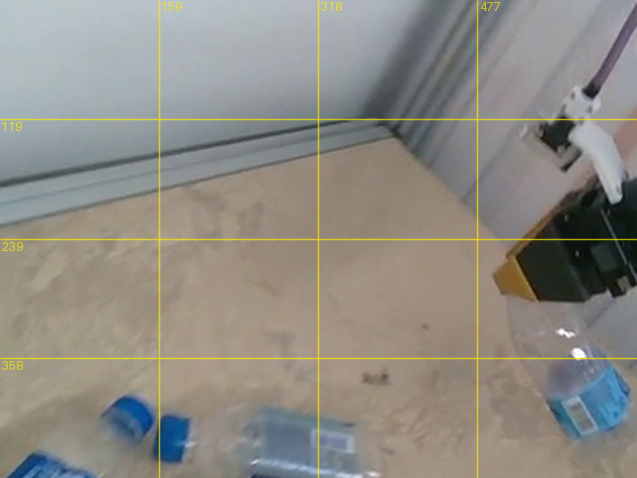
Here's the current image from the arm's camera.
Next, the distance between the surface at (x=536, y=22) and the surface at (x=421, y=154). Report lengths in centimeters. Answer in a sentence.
The actual distance between the surface at (x=536, y=22) and the surface at (x=421, y=154) is close to 24.5 centimetres.
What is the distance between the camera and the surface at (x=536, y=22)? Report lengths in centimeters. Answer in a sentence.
The photo places the surface at (x=536, y=22) at a depth of 84.8 centimetres.
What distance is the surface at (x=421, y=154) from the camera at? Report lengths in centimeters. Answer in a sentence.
The surface at (x=421, y=154) has a depth from the camera of 101.0 centimetres.
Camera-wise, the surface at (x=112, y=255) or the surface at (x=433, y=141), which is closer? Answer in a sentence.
Looking at the surface at (x=112, y=255) and the surface at (x=433, y=141), what sits nearer the lens is the surface at (x=112, y=255).
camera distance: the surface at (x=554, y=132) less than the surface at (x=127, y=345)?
yes
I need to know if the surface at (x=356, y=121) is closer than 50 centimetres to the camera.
no
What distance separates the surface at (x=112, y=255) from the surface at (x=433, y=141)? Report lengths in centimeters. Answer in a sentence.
As the crow flies, the surface at (x=112, y=255) to the surface at (x=433, y=141) is 52.7 centimetres.
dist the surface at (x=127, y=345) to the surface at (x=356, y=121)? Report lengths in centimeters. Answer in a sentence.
distance from the surface at (x=127, y=345) to the surface at (x=356, y=121) is roughly 52.2 centimetres
